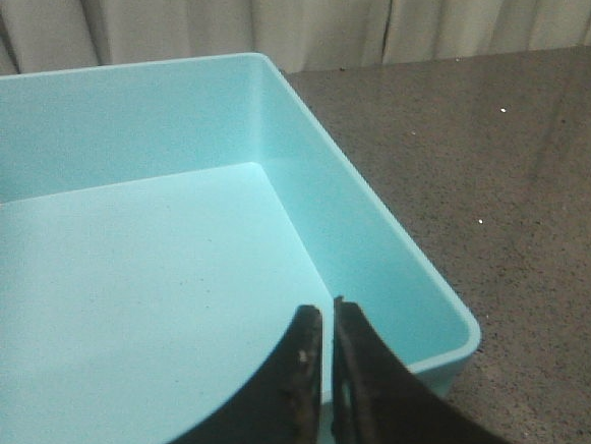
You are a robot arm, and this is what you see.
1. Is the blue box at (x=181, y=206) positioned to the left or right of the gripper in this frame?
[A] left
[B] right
[A]
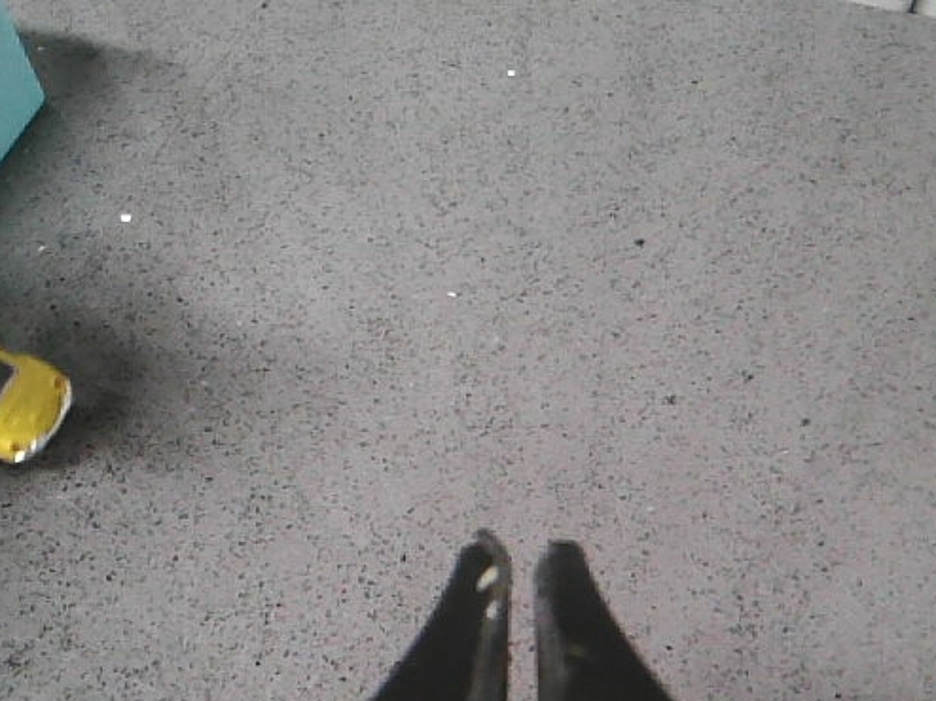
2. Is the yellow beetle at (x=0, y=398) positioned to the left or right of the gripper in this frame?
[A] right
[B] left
[B]
